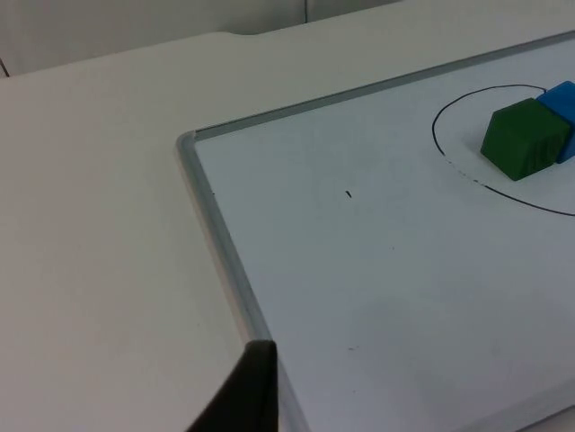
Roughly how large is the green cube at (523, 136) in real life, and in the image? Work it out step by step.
Real span ≈ 7.0 cm
Opposite edges: (501, 169), (545, 107)
Apparent span = √((545 − 501)² + (169 − 107)²) = 76 px
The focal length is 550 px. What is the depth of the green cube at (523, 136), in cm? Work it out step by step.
Depth = focal length × real span / apparent span = 550 × 7.0 / 76 = 50.7 cm
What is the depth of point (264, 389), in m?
0.095
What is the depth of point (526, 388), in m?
0.396
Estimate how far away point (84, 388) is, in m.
0.401
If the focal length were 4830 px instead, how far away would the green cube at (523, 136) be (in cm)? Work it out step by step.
Depth = focal length × real span / apparent span = 4830 × 7.0 / 76 = 444.9 cm
